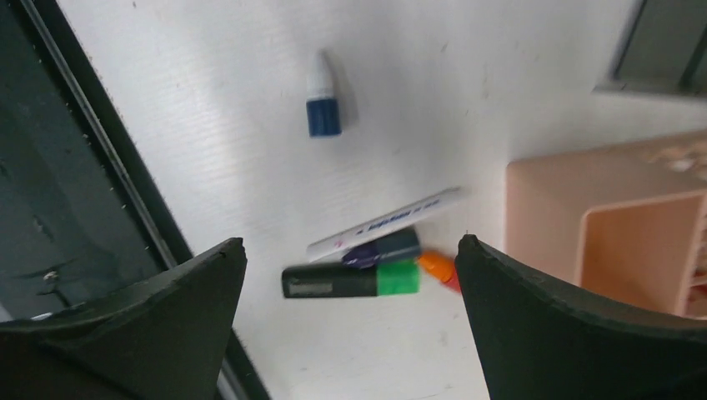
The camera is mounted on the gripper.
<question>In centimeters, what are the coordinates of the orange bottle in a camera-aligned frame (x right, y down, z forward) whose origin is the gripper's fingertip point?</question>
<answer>(6.2, 2.7, 12.0)</answer>
